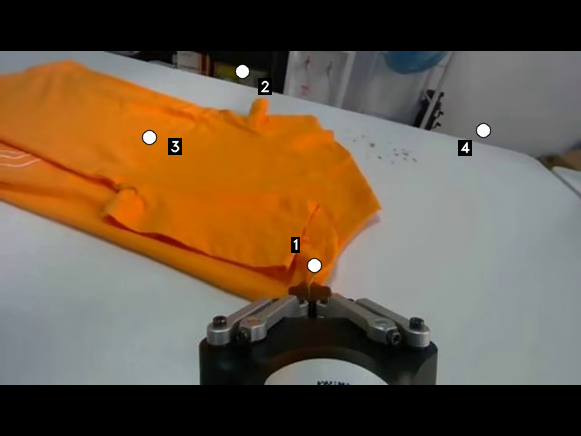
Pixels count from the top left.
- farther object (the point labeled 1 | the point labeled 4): The point labeled 4.
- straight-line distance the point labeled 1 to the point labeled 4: 2033 millimeters.
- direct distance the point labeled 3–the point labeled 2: 1556 millimeters.
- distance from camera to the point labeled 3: 344 millimeters.
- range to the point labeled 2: 1699 millimeters.
